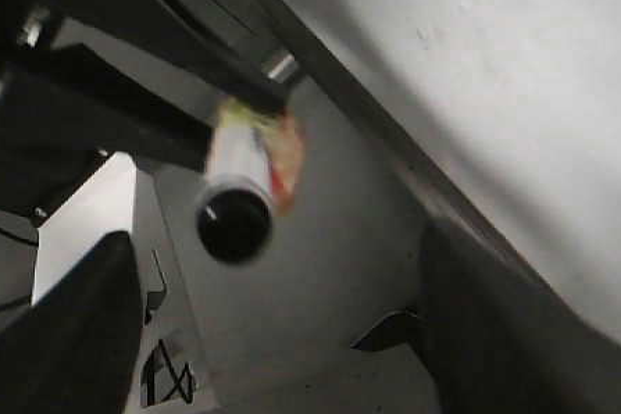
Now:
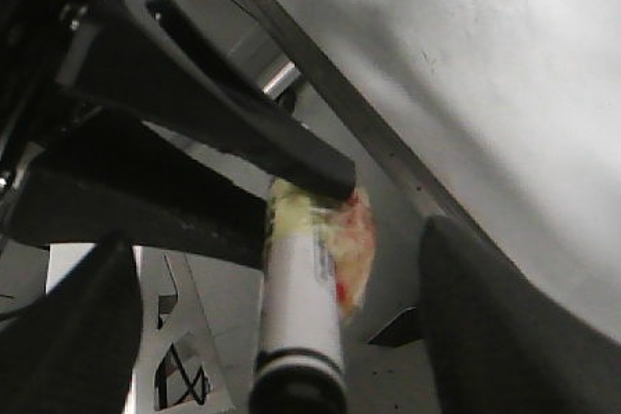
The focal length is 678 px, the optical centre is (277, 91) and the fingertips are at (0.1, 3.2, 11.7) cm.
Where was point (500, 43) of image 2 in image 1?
[493, 16]
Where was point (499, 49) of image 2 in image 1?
[491, 22]
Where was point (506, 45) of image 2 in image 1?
[498, 17]
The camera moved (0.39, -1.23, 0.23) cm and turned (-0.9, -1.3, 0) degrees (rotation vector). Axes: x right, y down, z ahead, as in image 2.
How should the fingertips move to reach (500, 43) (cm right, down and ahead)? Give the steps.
In image 1: (493, 16)
Lens distortion: small
Corrected for the turn = (493, 16) rotated by (0.9, 1.3, 0) degrees = (510, 5)
Shift in y = 5 - 43 = -38 px
Pixels from centre = 5 - 91 = -86 px
Depth = (focal length × move down - pixels from centre × move ahead) / shift = (678 × (-1.23) - (-86) × 0.23) / (-38) = (-833.94 - (-19.78)) / (-38) = -814.16 / (-38) = 21.4 cm
Right of the camera = (x - centre x) × depth / focal length = (500 - 277) × 21.4 / 678 = 7.0 cm
Down from the camera = (y - centre y) × depth / focal length = (43 - 91) × 21.4 / 678 = -1.5 cm
Offset = (right, down, depth) - fingertips = (7.0, -1.5, 21.4) - (0.1, 3.2, 11.7) = (6.9, -4.7, 9.7) cm
Would closing now pinch that exact spot? no
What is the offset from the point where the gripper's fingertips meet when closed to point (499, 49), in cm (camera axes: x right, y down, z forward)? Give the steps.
In image 1: (491, 22)
Lens distortion: small
Corrected for the turn = (491, 22) rotated by (0.9, 1.3, 0) degrees = (508, 11)
Shift in y = 11 - 49 = -38 px
Pixels from centre = 11 - 91 = -80 px
Depth = (focal length × move down - pixels from centre × move ahead) / shift = (678 × (-1.23) - (-80) × 0.23) / (-38) = (-833.94 - (-18.4)) / (-38) = -815.54 / (-38) = 21.5 cm
Right of the camera = (x - centre x) × depth / focal length = (499 - 277) × 21.5 / 678 = 7.0 cm
Down from the camera = (y - centre y) × depth / focal length = (49 - 91) × 21.5 / 678 = -1.3 cm
Offset = (right, down, depth) - fingertips = (7.0, -1.3, 21.5) - (0.1, 3.2, 11.7) = (6.9, -4.5, 9.8) cm
Would closing now pinch that exact spot? no
